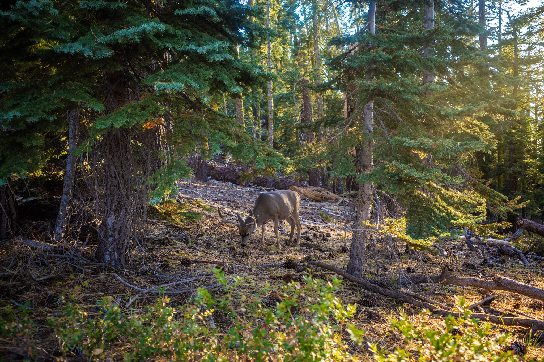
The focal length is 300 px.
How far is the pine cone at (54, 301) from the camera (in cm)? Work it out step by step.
Edge pixels: (44, 302), (62, 302)
Real size ≈ 22.0 cm
Size in the image = 62 − 44 = 18 px
Distance from the camera = focal length × real size ÷ size in the image = 300 × 22.0 ÷ 18 = 366.7 cm
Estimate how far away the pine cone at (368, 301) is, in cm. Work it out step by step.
Edge pixels: (357, 301), (376, 303)
Real size ≈ 30.4 cm
Size in the image = √((376 − 357)² + (303 − 301)²) = 19 px
Distance from the camera = focal length × real size ÷ size in the image = 300 × 30.4 ÷ 19 = 480.0 cm
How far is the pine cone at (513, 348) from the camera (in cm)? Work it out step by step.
Edge pixels: (506, 345), (525, 353)
Real size ≈ 23.7 cm
Size in the image = √((525 − 506)² + (353 − 345)²) = 21 px
Distance from the camera = focal length × real size ÷ size in the image = 300 × 23.7 ÷ 21 = 338.6 cm
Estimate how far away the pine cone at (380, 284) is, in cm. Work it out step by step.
Edge pixels: (370, 280), (388, 288)
Real size ≈ 35.4 cm
Size in the image = √((388 − 370)² + (288 − 280)²) = 20 px
Distance from the camera = focal length × real size ÷ size in the image = 300 × 35.4 ÷ 20 = 531.0 cm
